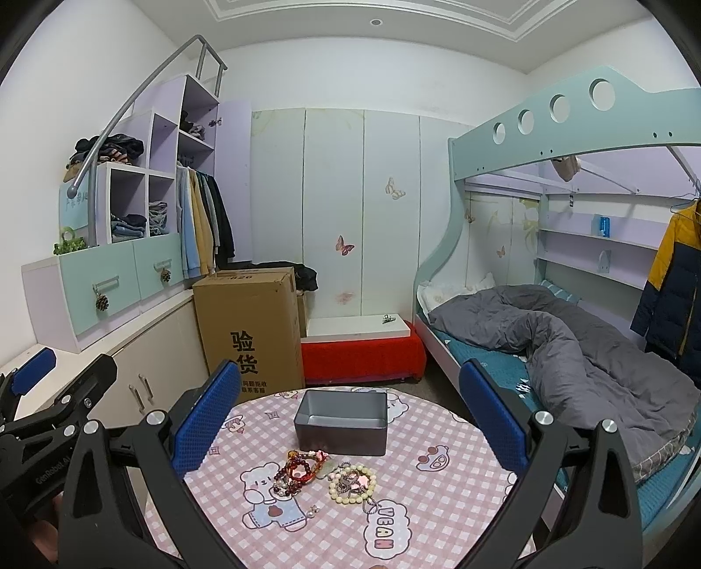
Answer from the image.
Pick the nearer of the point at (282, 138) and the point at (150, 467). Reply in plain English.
The point at (150, 467) is in front.

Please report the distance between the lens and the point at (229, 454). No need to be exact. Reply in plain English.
The camera is 1 ft from the point at (229, 454).

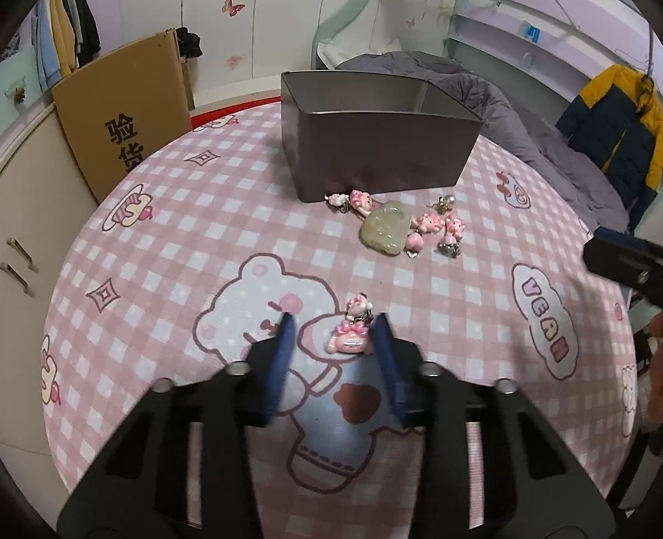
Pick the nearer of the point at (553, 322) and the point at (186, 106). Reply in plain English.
The point at (553, 322) is in front.

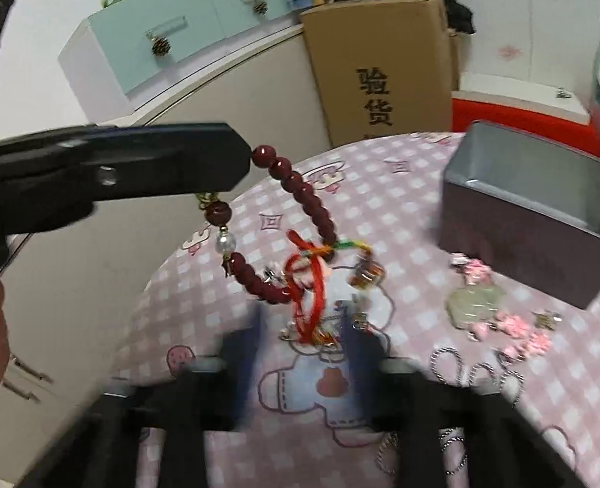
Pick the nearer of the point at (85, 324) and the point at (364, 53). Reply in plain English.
The point at (85, 324) is in front.

